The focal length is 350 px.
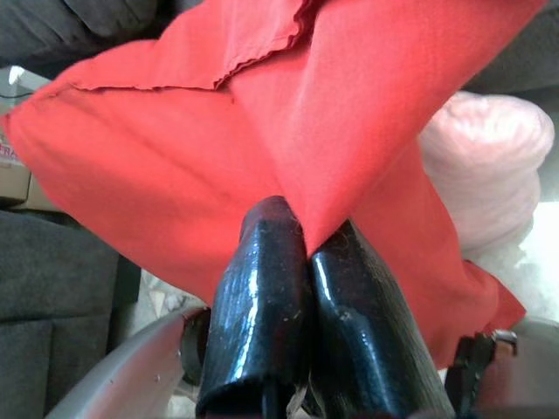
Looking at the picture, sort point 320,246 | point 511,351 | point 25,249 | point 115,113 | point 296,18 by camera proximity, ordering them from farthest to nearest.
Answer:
point 25,249 → point 511,351 → point 115,113 → point 296,18 → point 320,246

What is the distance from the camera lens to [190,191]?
15.1 centimetres

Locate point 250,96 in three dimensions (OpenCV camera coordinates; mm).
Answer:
(-10, -36, 116)

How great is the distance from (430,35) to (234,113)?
3.23 inches

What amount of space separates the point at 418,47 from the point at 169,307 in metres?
1.034

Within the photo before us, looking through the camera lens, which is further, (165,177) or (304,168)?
(165,177)

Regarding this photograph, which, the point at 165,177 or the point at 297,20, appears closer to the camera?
the point at 297,20

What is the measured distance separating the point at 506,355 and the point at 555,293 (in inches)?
12.98

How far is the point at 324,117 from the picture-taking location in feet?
0.228

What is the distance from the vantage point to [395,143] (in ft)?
0.214

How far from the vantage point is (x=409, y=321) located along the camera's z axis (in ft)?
0.189

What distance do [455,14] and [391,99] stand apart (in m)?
0.019

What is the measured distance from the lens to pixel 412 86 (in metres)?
0.064

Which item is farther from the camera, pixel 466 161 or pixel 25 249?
pixel 25 249

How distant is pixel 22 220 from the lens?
0.848 metres

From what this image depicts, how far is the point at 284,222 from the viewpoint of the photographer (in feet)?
0.221

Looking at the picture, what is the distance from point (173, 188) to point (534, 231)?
532 mm

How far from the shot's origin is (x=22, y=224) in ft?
2.770

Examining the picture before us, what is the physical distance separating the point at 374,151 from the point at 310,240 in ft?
0.066

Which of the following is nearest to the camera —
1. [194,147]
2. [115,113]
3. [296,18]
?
[296,18]

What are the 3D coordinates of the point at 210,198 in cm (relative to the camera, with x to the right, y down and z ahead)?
(-2.8, -0.2, 14.4)

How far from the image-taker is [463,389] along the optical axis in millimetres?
233

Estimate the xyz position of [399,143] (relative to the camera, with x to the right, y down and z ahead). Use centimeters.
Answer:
(2.2, -1.1, 6.6)
